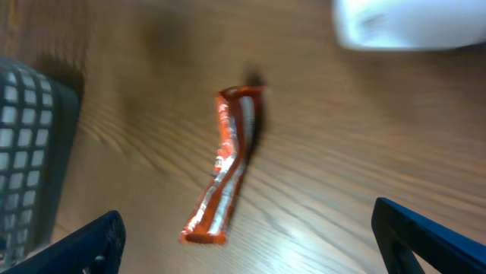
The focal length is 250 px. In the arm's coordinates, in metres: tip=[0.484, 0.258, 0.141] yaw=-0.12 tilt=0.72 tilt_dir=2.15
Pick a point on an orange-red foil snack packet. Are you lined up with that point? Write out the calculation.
Orange-red foil snack packet: pixel (238, 100)
Spot straight below the gripper: (322, 189)
Error right in the image ≈ -0.068 m
Error up in the image ≈ 0.082 m
Image right, in the arm's axes = (cos(yaw), sin(yaw)) = (cos(-0.12), sin(-0.12)) = (0.993, -0.120)
Image up, in the arm's axes = (-sin(yaw), cos(yaw)) = (0.120, 0.993)
Move = error right × image right + error up × image up = -0.068 × (0.993, -0.120) + 0.082 × (0.120, 0.993) = (-0.058, 0.090) m
Target = tip + move = (0.484, 0.258) + (-0.058, 0.090) = (0.426, 0.348) m
Distance to move = √((-0.058)² + 0.090²) = 0.107 m
Lined up (within 0.02 m)? 0.107 ≥ 0.02, so no
